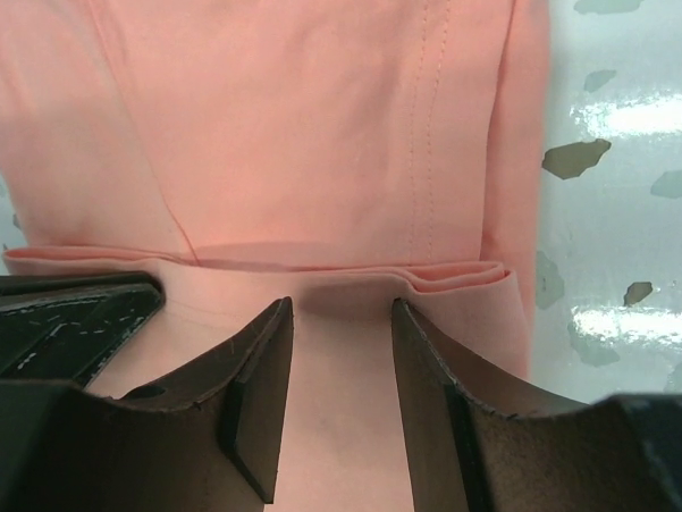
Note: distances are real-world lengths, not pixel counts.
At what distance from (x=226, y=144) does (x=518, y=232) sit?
0.362ft

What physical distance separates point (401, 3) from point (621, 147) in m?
0.08

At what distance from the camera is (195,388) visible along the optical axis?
0.08 m

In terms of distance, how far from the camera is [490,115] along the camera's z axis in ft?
0.45

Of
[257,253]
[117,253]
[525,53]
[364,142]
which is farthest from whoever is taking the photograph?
[117,253]

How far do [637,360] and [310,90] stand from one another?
14.2cm

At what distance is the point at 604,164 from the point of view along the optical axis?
0.14 metres

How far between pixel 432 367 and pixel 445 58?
9.8cm

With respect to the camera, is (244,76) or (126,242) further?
(126,242)

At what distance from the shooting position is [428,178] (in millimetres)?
146

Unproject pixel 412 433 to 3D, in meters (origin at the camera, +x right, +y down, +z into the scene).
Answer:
(0.017, 0.043, 0.108)

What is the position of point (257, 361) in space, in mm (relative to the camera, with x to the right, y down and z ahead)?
(-17, 22, 92)

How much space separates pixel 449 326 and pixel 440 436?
0.07 meters

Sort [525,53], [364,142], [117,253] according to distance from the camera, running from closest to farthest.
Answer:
[525,53] < [364,142] < [117,253]

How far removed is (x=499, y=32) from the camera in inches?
5.15

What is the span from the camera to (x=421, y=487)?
9.6 cm

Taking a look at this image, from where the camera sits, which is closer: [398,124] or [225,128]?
[398,124]

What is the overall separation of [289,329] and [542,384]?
0.09 meters

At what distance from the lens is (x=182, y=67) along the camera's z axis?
0.558 ft

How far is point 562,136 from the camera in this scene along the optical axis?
0.14 meters

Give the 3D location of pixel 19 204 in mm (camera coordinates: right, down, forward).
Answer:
(-155, -25, 215)

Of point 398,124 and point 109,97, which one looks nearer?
point 398,124

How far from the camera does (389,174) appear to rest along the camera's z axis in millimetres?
152
